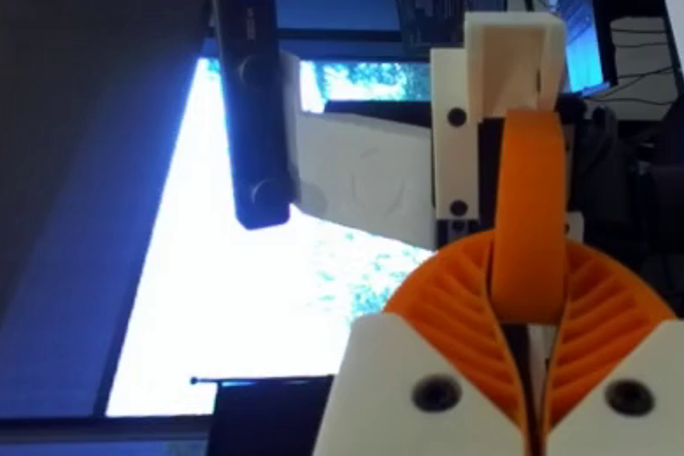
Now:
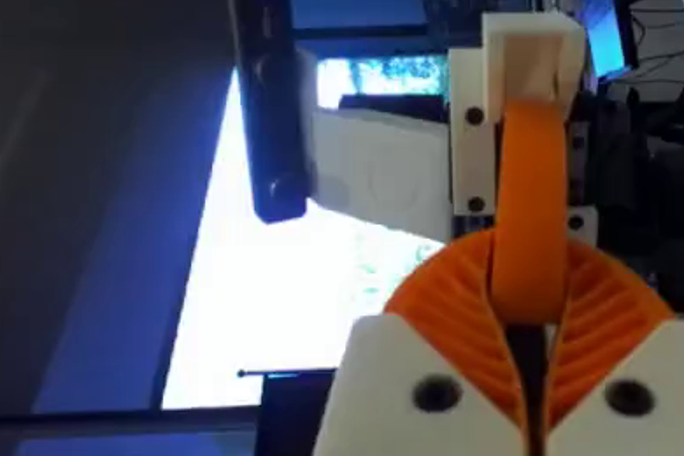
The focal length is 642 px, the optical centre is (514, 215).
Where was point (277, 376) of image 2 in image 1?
[233, 384]
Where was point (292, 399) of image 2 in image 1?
[247, 408]
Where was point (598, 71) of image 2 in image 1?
[574, 86]
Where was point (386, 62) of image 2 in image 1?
[352, 67]
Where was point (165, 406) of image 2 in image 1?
[110, 413]
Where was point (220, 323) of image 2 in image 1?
[172, 328]
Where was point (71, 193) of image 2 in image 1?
[17, 189]
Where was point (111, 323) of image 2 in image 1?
[55, 326]
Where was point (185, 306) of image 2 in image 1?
[135, 309]
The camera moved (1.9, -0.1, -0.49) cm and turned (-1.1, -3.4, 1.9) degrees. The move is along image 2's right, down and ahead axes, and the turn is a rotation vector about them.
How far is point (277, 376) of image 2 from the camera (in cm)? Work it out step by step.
Match in image 1: (233, 384)
Lens distortion: small
With the camera's turn undone = (233, 384) rotated by (1.1, 3.4, -1.9) degrees = (284, 375)
Disparity in x = 284 − 277 = 7 px, too small to triangulate
Depth by eye ≈ 192.0 cm
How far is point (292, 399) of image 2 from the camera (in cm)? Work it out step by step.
Match in image 1: (247, 408)
Lens distortion: small
With the camera's turn undone = (247, 408) rotated by (1.1, 3.4, -1.9) degrees = (298, 398)
Disparity in x = 298 − 292 = 6 px, too small to triangulate
Depth by eye ≈ 188.7 cm
